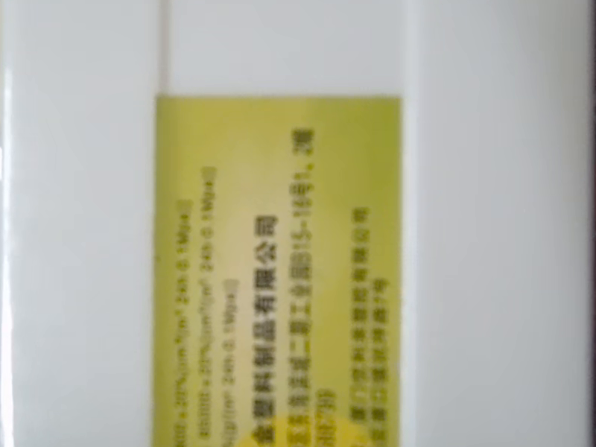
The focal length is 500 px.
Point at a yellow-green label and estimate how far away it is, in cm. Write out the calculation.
Pixel: (279, 175)
Endpoints: (154, 389), (398, 392)
Size in pixels = √((398 − 154)² + (392 − 389)²) = 244 px
Physical size ≈ 2.8 cm
Depth = focal length × physical size / size in pixels = 500 × 2.8 / 244 = 5.7 cm
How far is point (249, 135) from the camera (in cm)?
6.0
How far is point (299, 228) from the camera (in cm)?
6.0
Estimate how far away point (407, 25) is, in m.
0.059
